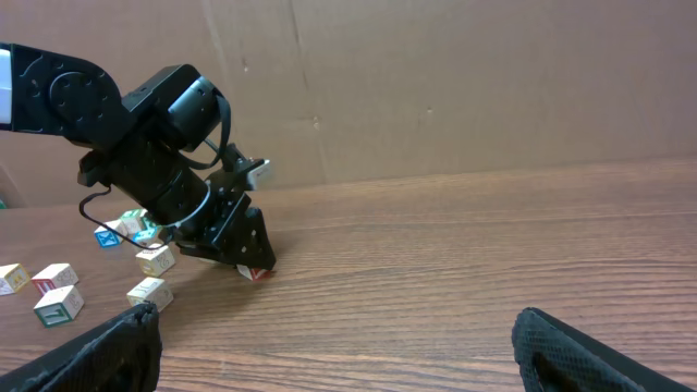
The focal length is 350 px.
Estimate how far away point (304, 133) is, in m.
0.621
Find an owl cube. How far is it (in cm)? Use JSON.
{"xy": [57, 277], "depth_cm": 44.8}
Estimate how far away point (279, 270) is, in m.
0.431
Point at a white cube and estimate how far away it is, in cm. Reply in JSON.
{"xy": [61, 303], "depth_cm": 39.6}
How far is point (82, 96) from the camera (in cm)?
26.0
